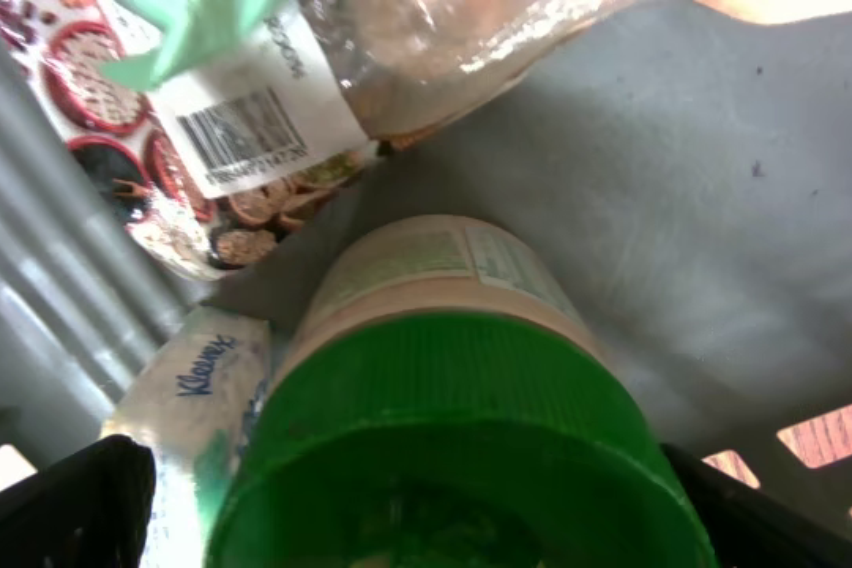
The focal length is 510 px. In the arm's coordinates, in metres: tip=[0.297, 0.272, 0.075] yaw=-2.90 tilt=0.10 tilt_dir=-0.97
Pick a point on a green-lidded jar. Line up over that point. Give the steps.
Green-lidded jar: pixel (455, 450)
Where the gripper would land: (395, 337)
Offset right in the picture ≈ 0.009 m
Offset up in the picture ≈ 0.030 m (measured in the arm's xy plane; from this camera angle, the point appears below the landing spot)
Picture right, in the arm's axes = (cos(yaw), sin(yaw)) = (cos(-2.90), sin(-2.90)) = (-0.971, -0.239)
Picture up, in the arm's axes = (-sin(yaw), cos(yaw)) = (0.239, -0.971)
Move = offset right · picture right + offset up · picture up = 0.009 · (-0.971, -0.239) + 0.030 · (0.239, -0.971) = (-0.002, -0.031) m
Goal = tip + move = (0.297, 0.272) + (-0.002, -0.031) = (0.295, 0.241) m
Distance to move = √((-0.002)² + (-0.031)²) = 0.031 m
Lined up before moving (within 0.02 m)? 0.031 ≥ 0.02, so no
